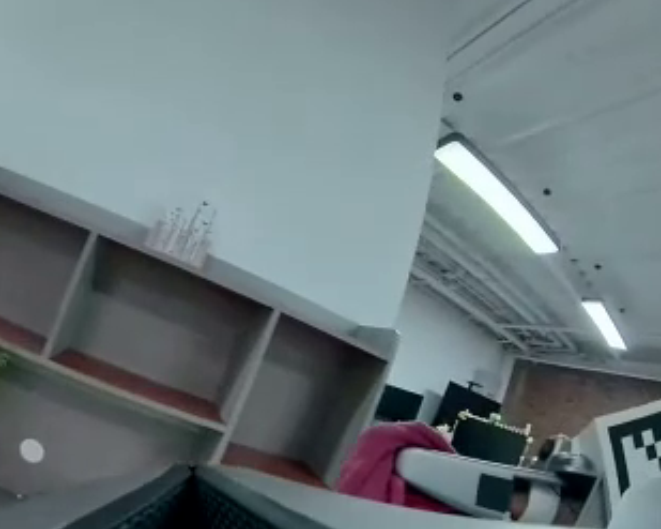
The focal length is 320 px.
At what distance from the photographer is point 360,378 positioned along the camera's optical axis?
2.196ft

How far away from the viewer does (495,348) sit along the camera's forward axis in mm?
5114

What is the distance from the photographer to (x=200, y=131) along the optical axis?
2.045ft

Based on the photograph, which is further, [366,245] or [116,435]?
[366,245]

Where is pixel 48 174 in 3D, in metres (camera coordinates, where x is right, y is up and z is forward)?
(-0.511, 0.196, 0.448)

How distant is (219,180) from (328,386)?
50.4 cm

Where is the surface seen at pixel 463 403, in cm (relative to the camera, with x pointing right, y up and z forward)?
(183.5, -174.4, 421.5)

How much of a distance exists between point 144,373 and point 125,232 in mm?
273

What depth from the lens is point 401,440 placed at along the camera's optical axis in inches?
8.18

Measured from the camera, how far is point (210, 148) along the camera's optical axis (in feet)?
2.068

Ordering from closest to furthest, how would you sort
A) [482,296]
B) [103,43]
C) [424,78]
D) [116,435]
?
[116,435]
[103,43]
[424,78]
[482,296]

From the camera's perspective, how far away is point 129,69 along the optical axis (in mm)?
561

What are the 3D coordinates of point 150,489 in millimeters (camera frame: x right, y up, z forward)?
(-48, -67, 71)

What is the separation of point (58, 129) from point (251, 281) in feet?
1.666

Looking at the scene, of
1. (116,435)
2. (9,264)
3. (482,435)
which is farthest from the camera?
(482,435)

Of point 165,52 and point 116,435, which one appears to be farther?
point 165,52

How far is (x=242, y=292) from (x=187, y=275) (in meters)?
0.119

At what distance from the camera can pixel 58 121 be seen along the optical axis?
47.0 centimetres

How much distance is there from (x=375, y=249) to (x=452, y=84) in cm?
166.1

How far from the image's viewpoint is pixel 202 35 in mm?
661

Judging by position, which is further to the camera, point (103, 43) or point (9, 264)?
point (103, 43)

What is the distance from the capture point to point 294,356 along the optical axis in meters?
0.671

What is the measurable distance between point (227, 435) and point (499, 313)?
4961 millimetres
